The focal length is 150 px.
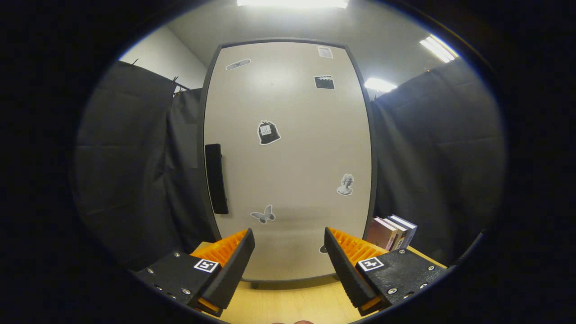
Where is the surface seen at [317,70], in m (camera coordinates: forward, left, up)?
(0.252, -0.057, 0.243)

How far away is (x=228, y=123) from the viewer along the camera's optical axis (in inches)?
9.92

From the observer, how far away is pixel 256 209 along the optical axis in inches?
10.78

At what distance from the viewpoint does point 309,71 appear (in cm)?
25.2

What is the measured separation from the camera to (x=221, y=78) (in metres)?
0.237

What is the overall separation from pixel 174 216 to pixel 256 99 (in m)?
1.132

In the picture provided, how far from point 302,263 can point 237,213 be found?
0.225 metres

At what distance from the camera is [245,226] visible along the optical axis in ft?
0.903

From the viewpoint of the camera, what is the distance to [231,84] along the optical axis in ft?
0.794

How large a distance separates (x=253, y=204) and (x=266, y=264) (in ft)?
0.658

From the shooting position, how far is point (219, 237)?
0.889 feet

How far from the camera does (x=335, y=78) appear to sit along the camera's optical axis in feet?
0.843

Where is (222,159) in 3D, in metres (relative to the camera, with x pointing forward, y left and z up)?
(0.258, 0.132, 0.017)

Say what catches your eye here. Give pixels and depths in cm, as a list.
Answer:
- handle [216, 178]: 24.5 cm
- books [392, 231]: 37.2 cm
- cabinet door [288, 157]: 26.9 cm

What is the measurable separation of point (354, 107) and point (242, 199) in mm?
312
